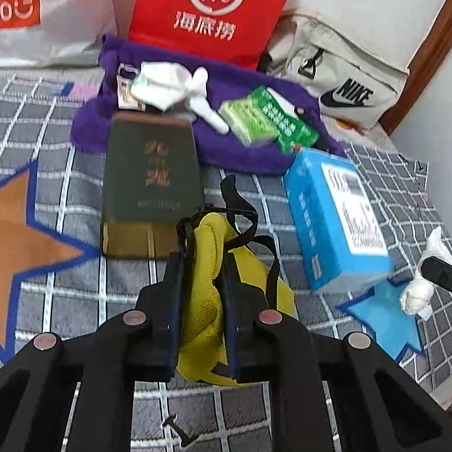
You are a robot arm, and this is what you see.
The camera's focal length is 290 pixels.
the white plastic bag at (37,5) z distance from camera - 26.6cm
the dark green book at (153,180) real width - 7.6cm
